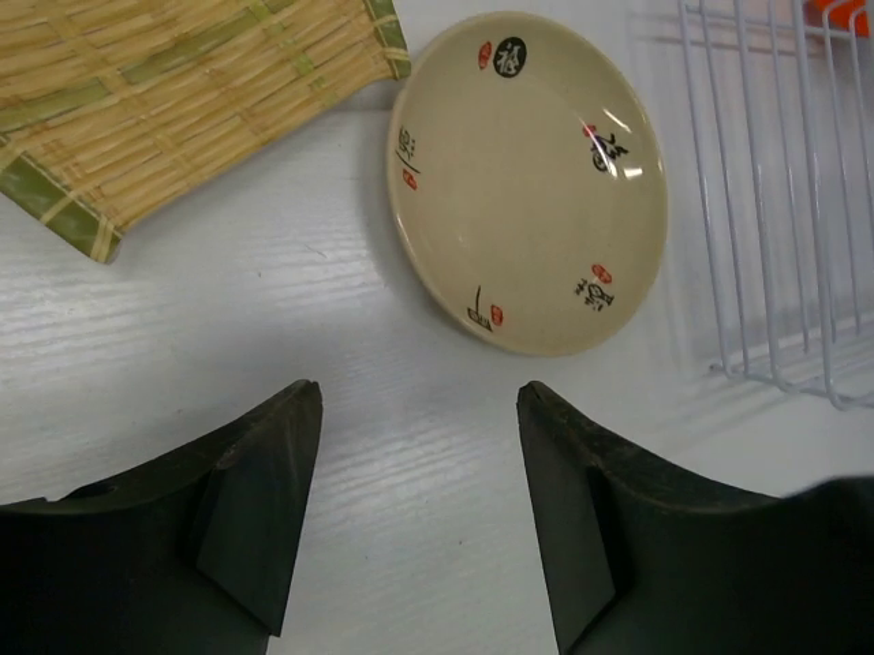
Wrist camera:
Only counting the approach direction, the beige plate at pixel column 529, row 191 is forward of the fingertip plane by 12.6 centimetres.
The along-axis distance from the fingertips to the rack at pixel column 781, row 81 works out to 25.5 centimetres.
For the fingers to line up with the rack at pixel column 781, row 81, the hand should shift 22.4 centimetres right.
